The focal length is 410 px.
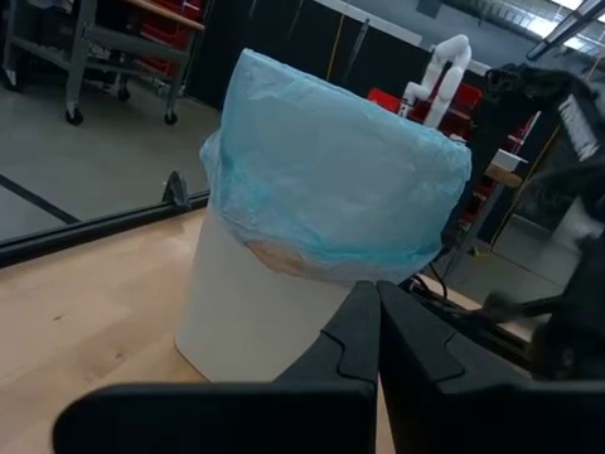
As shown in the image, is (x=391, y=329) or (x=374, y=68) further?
(x=374, y=68)

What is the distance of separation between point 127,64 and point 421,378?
426.5cm

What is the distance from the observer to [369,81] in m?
4.17

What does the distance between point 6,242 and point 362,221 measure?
0.38 meters

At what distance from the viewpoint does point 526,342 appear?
0.70 metres

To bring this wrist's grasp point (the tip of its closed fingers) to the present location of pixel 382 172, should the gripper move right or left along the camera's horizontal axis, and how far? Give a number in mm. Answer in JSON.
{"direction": "right", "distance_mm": 34}

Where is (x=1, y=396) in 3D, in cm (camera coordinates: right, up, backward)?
(-21.8, -12.4, -31.8)

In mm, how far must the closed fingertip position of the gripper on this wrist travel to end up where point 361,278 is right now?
201

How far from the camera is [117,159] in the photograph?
2899 millimetres

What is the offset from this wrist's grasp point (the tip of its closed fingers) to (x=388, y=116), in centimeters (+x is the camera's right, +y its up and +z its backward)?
(3.6, 9.2, -15.6)

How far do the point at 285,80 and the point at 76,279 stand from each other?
0.33 meters

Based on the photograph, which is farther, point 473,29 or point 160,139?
point 473,29

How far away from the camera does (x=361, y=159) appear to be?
270 millimetres

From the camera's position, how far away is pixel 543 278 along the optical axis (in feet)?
12.89

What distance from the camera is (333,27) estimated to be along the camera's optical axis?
4215 mm

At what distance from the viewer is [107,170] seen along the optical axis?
2680 mm

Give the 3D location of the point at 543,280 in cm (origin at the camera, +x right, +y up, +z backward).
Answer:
(243.8, -54.1, -387.7)

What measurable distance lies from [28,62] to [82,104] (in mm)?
448

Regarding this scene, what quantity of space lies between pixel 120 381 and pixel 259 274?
163 mm

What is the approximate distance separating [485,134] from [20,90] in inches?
151.59

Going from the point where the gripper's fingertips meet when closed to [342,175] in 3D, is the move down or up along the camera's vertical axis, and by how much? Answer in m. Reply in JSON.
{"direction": "up", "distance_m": 0.055}

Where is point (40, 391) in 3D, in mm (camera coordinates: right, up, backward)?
(-199, -126, -331)

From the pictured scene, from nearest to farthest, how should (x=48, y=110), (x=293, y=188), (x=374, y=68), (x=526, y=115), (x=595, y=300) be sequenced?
(x=293, y=188) < (x=595, y=300) < (x=526, y=115) < (x=48, y=110) < (x=374, y=68)

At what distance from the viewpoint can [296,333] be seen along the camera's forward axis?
0.35 meters

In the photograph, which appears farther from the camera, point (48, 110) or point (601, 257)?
point (48, 110)

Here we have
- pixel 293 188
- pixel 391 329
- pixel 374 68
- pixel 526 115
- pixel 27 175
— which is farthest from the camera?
pixel 374 68

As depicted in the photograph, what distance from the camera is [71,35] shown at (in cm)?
342.5
